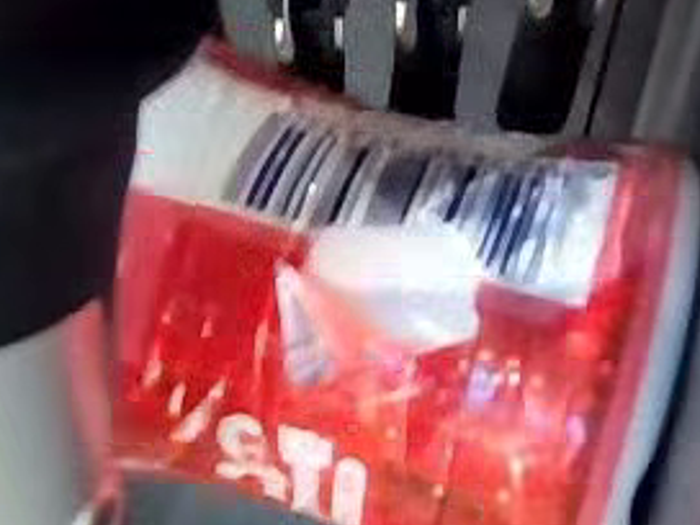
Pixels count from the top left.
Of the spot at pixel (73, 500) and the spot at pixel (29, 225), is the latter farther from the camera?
No.

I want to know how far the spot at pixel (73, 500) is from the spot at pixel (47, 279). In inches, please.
1.2 inches.

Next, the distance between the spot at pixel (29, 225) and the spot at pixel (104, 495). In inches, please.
1.5 inches.

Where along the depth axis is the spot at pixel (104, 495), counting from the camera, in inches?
3.5 inches.

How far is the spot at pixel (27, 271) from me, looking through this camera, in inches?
2.6 inches.

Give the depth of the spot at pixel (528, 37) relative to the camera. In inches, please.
5.5 inches.

